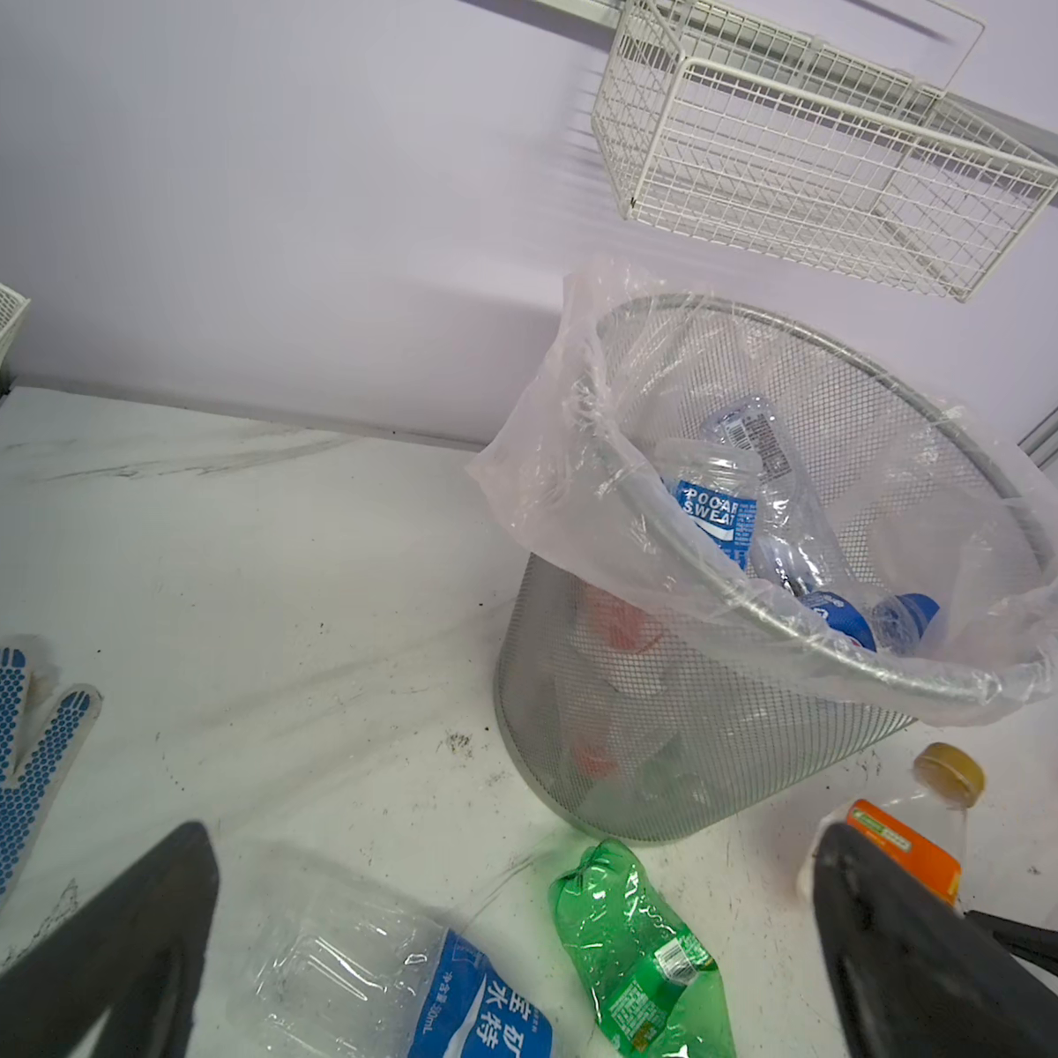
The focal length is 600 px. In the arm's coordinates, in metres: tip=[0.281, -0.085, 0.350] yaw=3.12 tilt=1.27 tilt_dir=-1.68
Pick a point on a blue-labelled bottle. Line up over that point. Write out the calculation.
Blue-labelled bottle: at (414, 979)
Spot straight below the gripper: below the image
Error right in the image ≈ 0.027 m
Error up in the image ≈ 0.041 m
Image right, in the arm's axes = (cos(yaw), sin(yaw)) = (cos(3.12), sin(3.12)) = (-1.000, 0.022)
Image up, in the arm's axes = (-sin(yaw), cos(yaw)) = (-0.022, -1.000)
Move = error right × image right + error up × image up = 0.027 × (-1.000, 0.022) + 0.041 × (-0.022, -1.000) = (-0.028, -0.040) m
New position = tip + move = (0.281, -0.085) + (-0.028, -0.040) = (0.253, -0.125) m
Length of the move = √((-0.028)² + (-0.040)²) = 0.049 m
Lined up already (within 0.02 m)? 0.049 ≥ 0.02, so no
